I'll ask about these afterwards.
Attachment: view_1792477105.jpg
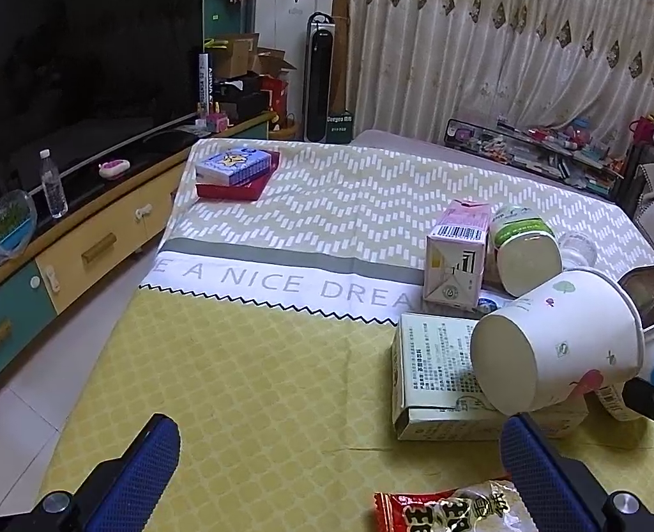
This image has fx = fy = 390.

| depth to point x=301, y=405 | 21.9 cm |
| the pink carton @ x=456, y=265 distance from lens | 26.0 cm |
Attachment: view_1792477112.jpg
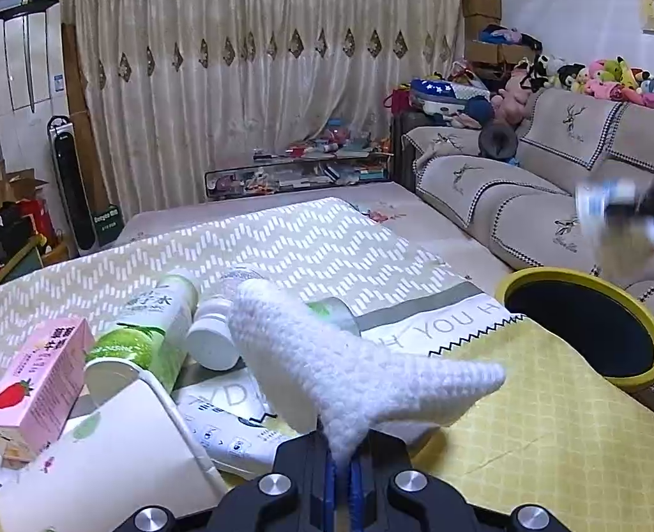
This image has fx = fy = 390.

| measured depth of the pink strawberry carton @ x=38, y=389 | 19.4 cm |
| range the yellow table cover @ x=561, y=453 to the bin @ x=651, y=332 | 33.4 cm |
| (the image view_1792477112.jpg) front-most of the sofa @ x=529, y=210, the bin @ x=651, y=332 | The bin |
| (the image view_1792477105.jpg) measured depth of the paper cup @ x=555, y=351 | 15.8 cm |
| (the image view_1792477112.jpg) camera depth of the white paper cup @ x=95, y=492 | 10.0 cm |
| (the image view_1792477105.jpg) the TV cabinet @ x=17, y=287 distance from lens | 91.2 cm |
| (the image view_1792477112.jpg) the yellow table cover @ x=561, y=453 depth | 18.9 cm |
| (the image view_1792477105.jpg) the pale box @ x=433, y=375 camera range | 20.6 cm |
